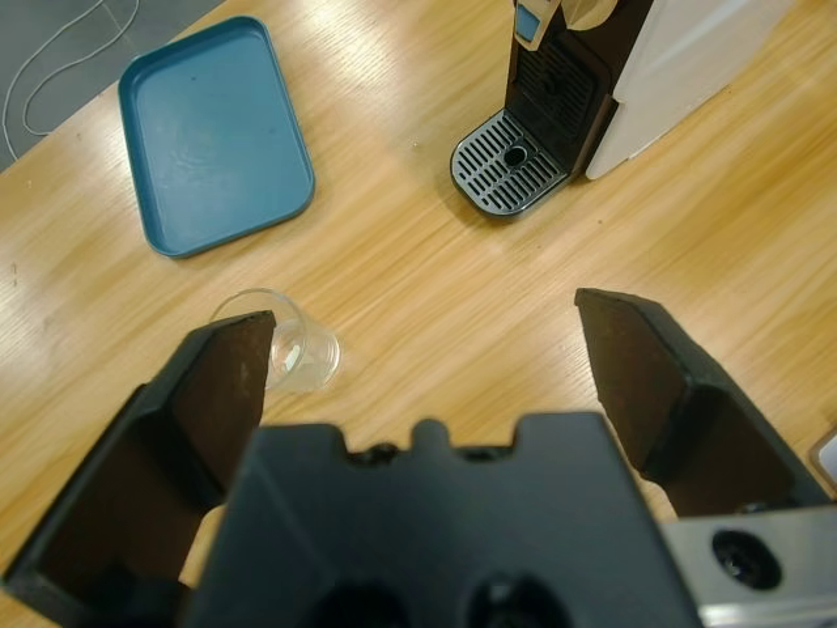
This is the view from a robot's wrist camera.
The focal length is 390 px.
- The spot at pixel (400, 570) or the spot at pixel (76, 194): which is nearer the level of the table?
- The spot at pixel (76, 194) is lower.
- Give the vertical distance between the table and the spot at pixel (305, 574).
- It's 28.5cm up.
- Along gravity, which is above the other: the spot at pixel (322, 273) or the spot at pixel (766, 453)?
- The spot at pixel (766, 453) is higher.
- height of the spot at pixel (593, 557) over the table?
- It's 28.3cm up.
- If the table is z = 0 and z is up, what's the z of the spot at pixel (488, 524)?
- Its height is 28.1cm.
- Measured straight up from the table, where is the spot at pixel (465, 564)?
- Its height is 28.4cm.
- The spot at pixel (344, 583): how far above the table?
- It's 28.5cm up.
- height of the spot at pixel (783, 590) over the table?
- Its height is 28.0cm.
